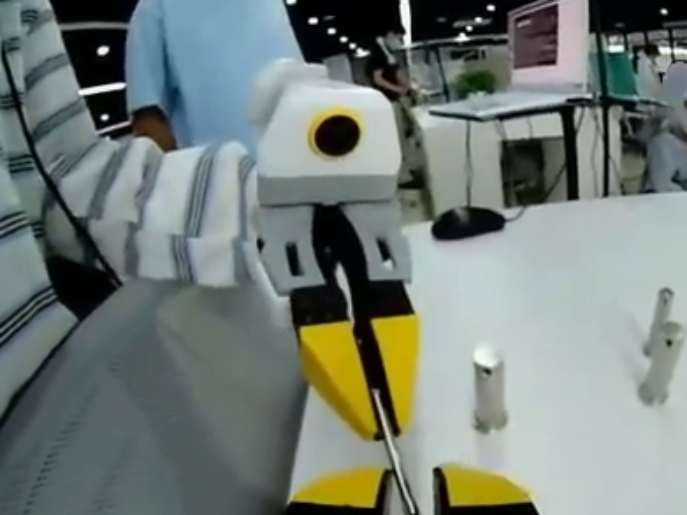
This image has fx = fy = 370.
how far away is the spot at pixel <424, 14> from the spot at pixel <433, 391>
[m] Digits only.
5.519
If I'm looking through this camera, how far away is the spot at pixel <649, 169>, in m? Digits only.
1.588
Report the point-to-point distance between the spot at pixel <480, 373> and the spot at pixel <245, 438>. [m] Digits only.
0.174
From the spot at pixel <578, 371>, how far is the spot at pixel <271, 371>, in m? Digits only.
0.256
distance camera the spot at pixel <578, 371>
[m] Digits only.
0.239
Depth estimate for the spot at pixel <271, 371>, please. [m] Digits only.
0.306
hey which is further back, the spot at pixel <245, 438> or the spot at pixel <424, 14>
spot at pixel <424, 14>
